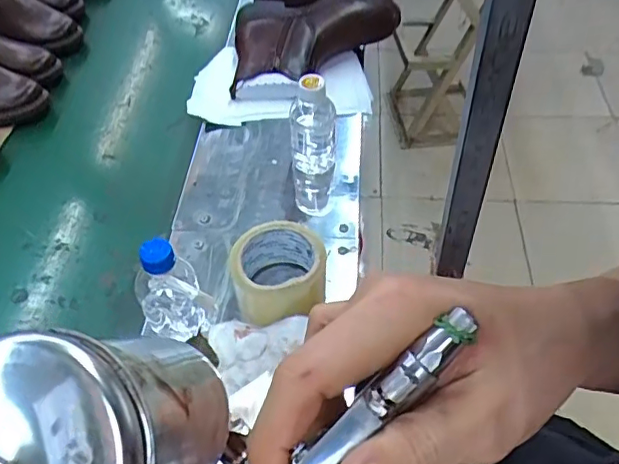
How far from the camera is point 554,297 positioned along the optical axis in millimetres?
217

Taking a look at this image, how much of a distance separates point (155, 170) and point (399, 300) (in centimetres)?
69.0

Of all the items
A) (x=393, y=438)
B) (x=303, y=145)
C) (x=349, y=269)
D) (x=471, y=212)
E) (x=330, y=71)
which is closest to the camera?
(x=393, y=438)

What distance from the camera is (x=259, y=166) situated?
80.1 cm

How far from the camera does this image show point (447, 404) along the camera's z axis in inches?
7.40

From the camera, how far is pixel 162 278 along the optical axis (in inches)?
21.25

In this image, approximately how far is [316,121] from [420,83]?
1.85m

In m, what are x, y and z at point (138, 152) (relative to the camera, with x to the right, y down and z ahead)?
(-0.264, -0.123, 0.874)

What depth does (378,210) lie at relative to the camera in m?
1.78

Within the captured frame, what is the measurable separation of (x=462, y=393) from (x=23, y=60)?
1024 mm

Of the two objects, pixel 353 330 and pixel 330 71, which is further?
pixel 330 71

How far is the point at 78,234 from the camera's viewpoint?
754 mm

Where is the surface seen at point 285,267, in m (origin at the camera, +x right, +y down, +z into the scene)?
(-0.029, 0.042, 0.674)

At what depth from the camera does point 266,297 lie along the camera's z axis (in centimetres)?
58.4

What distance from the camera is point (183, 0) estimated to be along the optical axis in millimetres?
1244

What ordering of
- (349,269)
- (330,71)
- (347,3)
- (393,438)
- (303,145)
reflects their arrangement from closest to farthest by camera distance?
(393,438) → (349,269) → (303,145) → (330,71) → (347,3)

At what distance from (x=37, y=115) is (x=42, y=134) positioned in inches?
1.25

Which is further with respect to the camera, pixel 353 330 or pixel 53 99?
pixel 53 99

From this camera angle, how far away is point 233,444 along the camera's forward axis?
205 mm

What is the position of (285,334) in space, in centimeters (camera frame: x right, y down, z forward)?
(-2.4, 10.5, 57.7)

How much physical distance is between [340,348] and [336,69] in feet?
2.65

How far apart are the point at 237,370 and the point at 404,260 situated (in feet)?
3.99

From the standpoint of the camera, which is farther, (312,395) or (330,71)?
(330,71)
